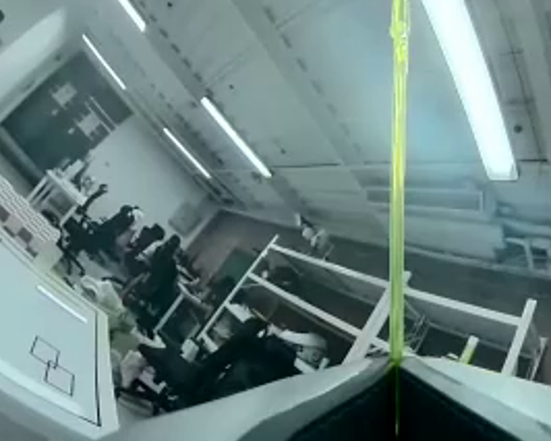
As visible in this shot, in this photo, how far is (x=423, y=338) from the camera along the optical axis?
2.332m

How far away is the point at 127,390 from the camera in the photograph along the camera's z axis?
2393mm

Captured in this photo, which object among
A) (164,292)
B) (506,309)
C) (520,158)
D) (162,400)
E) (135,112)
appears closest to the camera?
(520,158)

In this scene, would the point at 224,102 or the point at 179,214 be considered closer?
the point at 224,102

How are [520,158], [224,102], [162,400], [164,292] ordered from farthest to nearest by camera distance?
[164,292] → [224,102] → [162,400] → [520,158]

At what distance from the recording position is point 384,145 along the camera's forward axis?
8.671 feet

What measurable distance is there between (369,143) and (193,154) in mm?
4164

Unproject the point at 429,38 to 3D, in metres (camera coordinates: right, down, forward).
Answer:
(0.850, -1.111, 1.537)

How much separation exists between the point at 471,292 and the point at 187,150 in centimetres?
537.9

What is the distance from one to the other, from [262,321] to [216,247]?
418.5 centimetres

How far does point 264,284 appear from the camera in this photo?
3.420 metres

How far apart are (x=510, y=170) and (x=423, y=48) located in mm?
942

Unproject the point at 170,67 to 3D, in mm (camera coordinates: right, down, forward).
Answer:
(-1451, -1952, 4016)

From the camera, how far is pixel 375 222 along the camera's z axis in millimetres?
3782

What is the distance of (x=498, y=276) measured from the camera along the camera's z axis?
2.201m

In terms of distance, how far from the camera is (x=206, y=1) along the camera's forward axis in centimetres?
278.0

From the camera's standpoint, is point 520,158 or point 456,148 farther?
point 456,148

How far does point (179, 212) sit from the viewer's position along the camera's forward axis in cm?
688.7

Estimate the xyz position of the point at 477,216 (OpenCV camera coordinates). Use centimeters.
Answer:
(150.1, -2.5, 201.9)

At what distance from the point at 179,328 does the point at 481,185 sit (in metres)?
4.570

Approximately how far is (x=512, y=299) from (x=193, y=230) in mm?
6174

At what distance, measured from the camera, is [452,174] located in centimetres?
226.9
